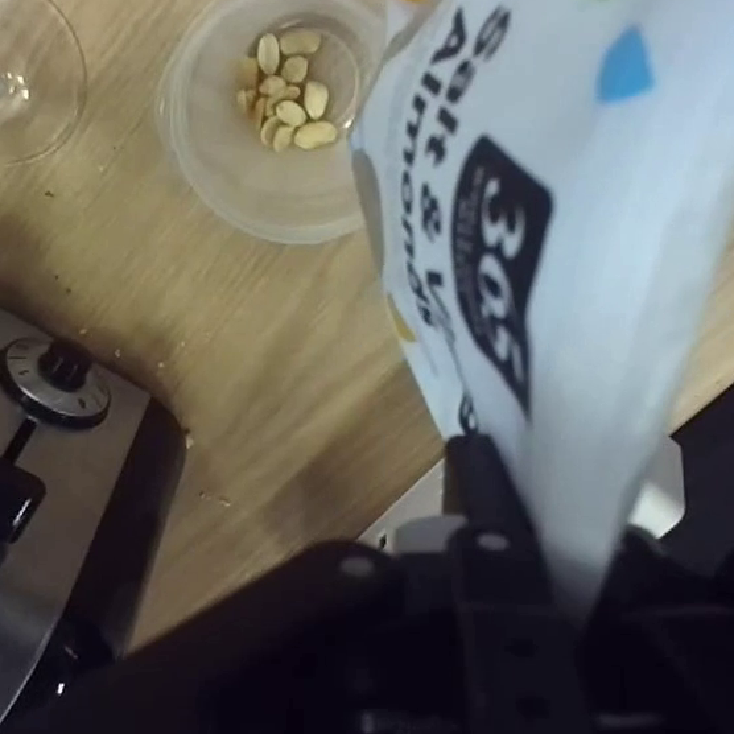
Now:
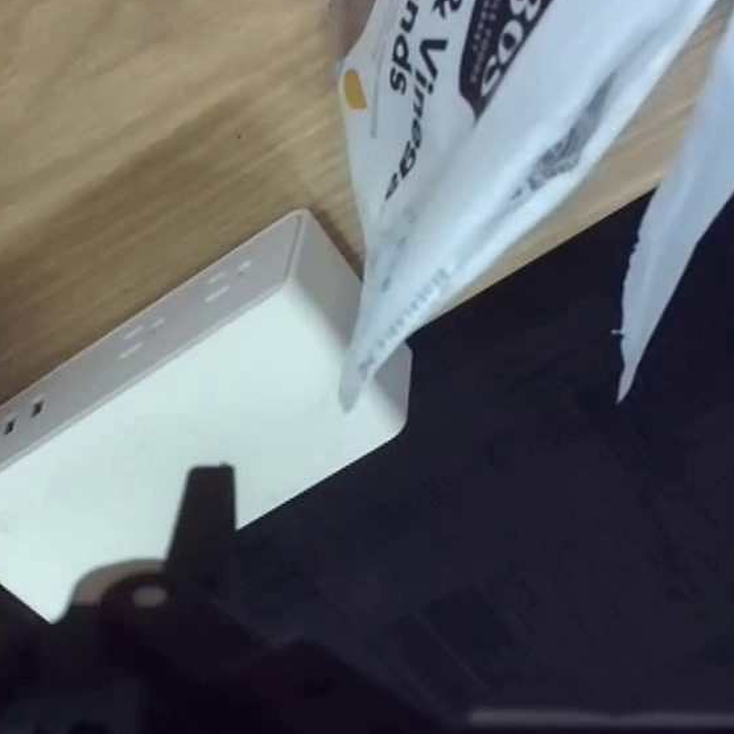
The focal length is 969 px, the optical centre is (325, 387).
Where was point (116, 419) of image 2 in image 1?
hidden
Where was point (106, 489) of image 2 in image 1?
hidden
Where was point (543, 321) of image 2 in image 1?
out of view
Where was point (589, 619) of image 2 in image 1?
out of view
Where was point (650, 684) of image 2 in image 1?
out of view
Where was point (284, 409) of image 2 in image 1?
hidden
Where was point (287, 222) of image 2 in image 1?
hidden
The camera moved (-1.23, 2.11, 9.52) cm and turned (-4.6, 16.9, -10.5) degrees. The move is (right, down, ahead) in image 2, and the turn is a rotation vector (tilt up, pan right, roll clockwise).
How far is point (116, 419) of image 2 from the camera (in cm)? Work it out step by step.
Same point in image 1: hidden, so can't triangulate
Estimated depth ≈ 33.6 cm
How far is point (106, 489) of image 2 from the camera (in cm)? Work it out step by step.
Same point in image 1: hidden, so can't triangulate
Estimated depth ≈ 35.3 cm
